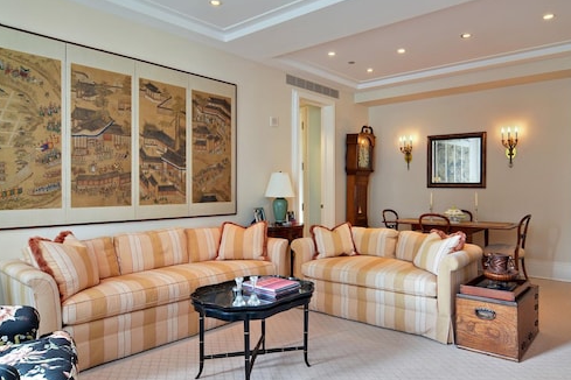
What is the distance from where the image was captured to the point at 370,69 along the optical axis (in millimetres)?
5979

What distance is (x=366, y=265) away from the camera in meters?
4.08

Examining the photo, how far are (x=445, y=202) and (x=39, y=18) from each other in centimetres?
566

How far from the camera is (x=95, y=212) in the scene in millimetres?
3979

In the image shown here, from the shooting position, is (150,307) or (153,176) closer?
(150,307)

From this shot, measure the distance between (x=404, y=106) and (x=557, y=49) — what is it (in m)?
2.57

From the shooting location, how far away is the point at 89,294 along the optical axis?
315 centimetres

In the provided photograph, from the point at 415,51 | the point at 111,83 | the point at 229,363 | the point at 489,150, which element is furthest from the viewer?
the point at 489,150

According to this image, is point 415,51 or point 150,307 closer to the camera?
point 150,307

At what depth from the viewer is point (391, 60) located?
5490 mm

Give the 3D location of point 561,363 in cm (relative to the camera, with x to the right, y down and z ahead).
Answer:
(203, 127, 294)

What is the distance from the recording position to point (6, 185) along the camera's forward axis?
3461 millimetres

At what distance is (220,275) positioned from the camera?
12.5 feet

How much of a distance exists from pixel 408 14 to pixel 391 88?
302cm

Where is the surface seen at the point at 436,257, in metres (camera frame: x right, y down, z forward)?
(1.34, 0.60, 3.64)

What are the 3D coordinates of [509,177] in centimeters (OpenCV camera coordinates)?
(328, -18, 590)

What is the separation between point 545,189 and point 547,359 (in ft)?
11.0

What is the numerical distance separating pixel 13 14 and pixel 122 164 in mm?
1445

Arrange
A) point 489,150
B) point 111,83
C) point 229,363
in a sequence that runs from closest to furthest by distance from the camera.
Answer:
point 229,363, point 111,83, point 489,150

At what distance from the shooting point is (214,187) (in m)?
4.93

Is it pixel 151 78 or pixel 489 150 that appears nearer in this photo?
pixel 151 78

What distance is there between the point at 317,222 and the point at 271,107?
2.36m

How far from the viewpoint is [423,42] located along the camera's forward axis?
187 inches
